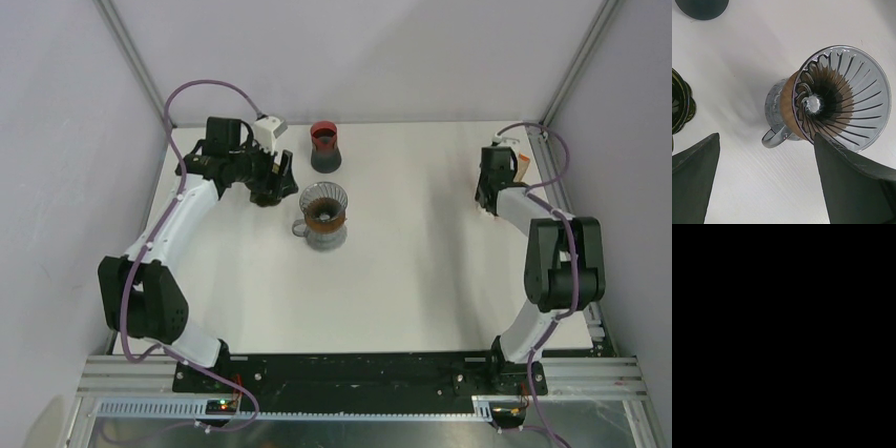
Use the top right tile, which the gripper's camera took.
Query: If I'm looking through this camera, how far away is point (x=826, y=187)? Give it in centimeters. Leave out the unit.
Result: 12.2
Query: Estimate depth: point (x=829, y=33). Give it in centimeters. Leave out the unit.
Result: 37.6
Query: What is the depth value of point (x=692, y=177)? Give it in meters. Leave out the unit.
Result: 0.093
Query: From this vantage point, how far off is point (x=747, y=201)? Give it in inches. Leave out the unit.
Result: 13.0
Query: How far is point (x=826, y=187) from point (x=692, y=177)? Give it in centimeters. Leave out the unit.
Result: 7.8
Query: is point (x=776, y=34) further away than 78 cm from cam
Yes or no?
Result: no
